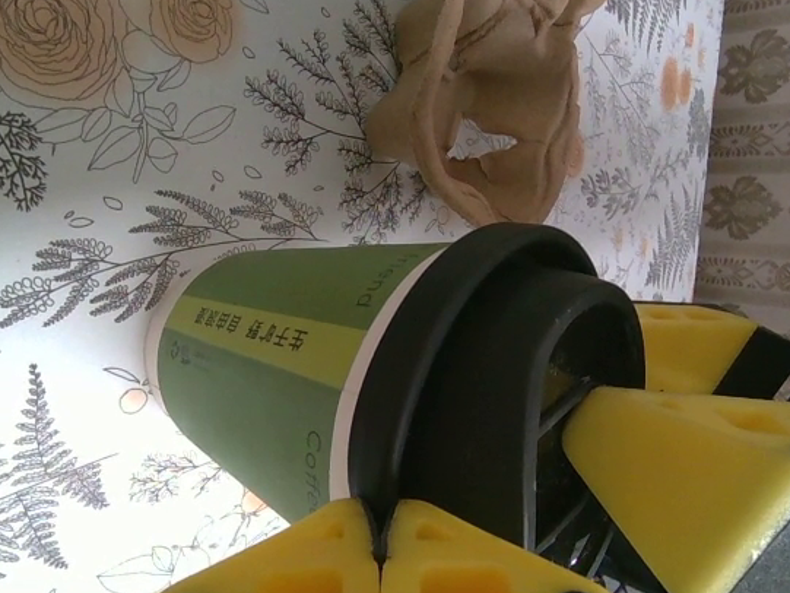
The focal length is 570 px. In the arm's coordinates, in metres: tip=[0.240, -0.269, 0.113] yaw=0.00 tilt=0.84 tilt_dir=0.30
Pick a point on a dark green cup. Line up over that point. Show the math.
Dark green cup: at (267, 358)
Spot straight below the gripper: (292, 486)
Offset right in the image ≈ 0.006 m (as if seen from straight overhead; perspective puts the point's pixel left of the landing spot)
Offset up in the image ≈ 0.021 m
Image right, in the arm's axes = (cos(yaw), sin(yaw)) = (cos(0.00), sin(0.00)) = (1.000, 0.000)
Image up, in the arm's axes = (-sin(yaw), cos(yaw)) = (0.000, 1.000)
Move = offset right × image right + offset up × image up = 0.006 × (1.000, 0.000) + 0.021 × (0.000, 1.000) = (0.006, 0.021) m
Goal = tip + move = (0.240, -0.269) + (0.006, 0.021) = (0.246, -0.248) m
Distance to move = √(0.006² + 0.021²) = 0.022 m
Lined up already (within 0.02 m)? 0.022 ≥ 0.02, so no
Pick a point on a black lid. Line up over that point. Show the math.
Black lid: at (479, 383)
Spot straight below the gripper: (292, 486)
Offset right in the image ≈ 0.014 m
Offset up in the image ≈ 0.024 m
Image right, in the arm's axes = (cos(yaw), sin(yaw)) = (cos(0.00), sin(0.00)) = (1.000, 0.000)
Image up, in the arm's axes = (-sin(yaw), cos(yaw)) = (0.000, 1.000)
Move = offset right × image right + offset up × image up = 0.014 × (1.000, 0.000) + 0.024 × (0.000, 1.000) = (0.014, 0.024) m
Goal = tip + move = (0.240, -0.269) + (0.014, 0.024) = (0.254, -0.245) m
Distance to move = √(0.014² + 0.024²) = 0.028 m
Lined up already (within 0.02 m)? 0.028 ≥ 0.02, so no
